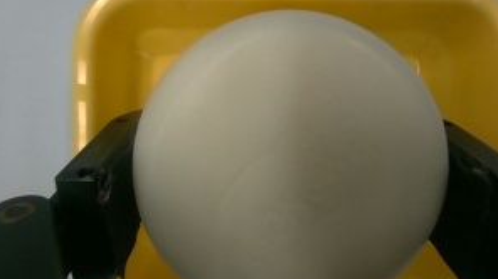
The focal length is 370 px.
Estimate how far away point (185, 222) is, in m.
0.061
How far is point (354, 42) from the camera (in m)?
0.064
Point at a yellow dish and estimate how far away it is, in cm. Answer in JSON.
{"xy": [445, 21], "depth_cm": 11.3}
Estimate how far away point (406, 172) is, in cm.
6.2
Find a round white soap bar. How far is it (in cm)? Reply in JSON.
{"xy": [291, 163], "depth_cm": 5.9}
